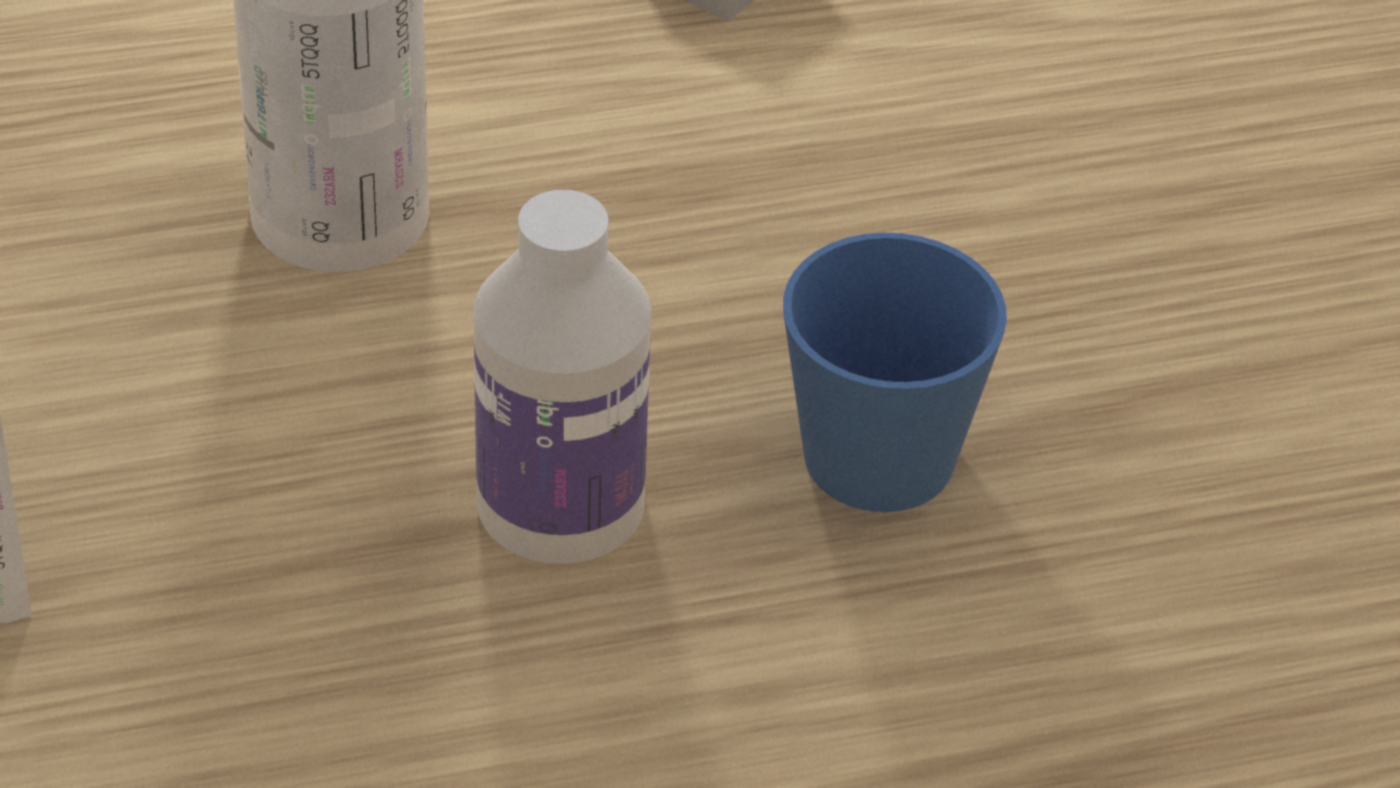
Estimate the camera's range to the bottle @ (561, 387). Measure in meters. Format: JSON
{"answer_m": 1.16}
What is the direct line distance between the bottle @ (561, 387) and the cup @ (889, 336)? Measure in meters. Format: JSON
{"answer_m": 0.16}
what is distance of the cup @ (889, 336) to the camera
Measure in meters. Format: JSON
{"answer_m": 1.26}
